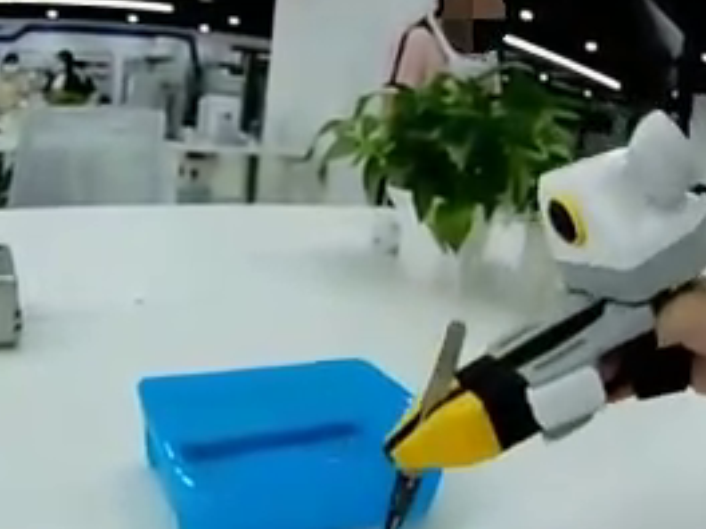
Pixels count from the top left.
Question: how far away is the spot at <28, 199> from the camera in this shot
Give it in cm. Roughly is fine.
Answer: Its depth is about 144 cm.

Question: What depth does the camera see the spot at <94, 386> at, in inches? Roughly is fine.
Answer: That's 16 in.

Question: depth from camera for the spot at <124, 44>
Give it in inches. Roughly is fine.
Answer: Its depth is about 182 in.

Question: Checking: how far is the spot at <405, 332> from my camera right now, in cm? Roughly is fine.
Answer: Approximately 63 cm.

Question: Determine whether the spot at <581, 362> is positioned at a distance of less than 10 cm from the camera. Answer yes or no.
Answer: No

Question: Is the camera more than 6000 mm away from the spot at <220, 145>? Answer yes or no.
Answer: No

